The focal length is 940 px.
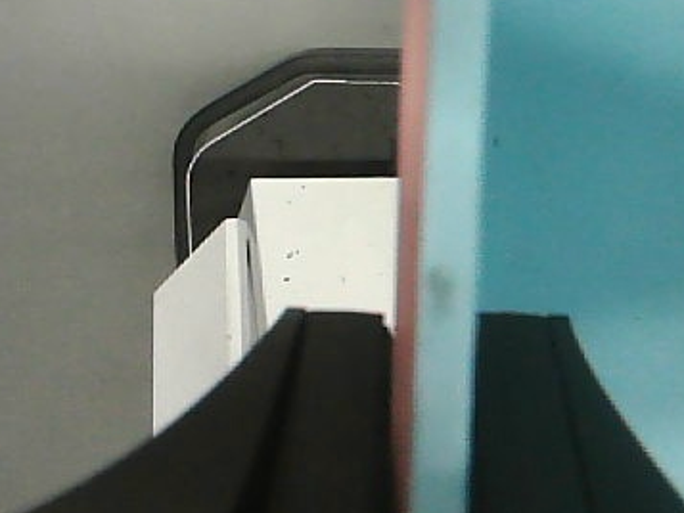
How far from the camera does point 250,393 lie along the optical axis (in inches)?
3.77

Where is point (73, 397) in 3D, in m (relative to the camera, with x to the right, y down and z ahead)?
(-0.309, 0.161, 1.135)

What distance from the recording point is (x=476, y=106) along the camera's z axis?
8.1 centimetres

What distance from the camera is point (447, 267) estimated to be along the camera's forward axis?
81 mm

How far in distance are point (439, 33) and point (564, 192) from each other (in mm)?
93

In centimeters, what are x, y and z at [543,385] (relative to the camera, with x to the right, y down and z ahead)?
(2.0, 1.3, 9.5)

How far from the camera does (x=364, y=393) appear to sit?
0.320ft

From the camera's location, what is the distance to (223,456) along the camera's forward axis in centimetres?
8.4

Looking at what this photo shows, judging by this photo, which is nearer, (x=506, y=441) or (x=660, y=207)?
(x=506, y=441)

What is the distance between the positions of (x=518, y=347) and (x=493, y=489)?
0.023 metres

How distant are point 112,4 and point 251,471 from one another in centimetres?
87.5

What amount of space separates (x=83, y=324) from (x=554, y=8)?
1.023 m

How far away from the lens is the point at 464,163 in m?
0.081

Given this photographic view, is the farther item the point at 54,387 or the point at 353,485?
the point at 54,387

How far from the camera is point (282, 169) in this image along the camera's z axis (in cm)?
81.6

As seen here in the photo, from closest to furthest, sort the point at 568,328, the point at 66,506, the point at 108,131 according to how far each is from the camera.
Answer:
the point at 66,506 < the point at 568,328 < the point at 108,131

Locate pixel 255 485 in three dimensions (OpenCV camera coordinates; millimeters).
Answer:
(-7, 19, 81)

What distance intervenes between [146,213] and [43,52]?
0.676ft

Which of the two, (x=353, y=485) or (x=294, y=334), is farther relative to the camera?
(x=294, y=334)

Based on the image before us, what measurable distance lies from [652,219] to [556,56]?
3.4 centimetres

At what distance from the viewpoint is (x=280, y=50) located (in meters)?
0.970

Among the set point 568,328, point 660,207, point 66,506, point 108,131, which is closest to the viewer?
point 66,506

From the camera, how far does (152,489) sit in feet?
0.259
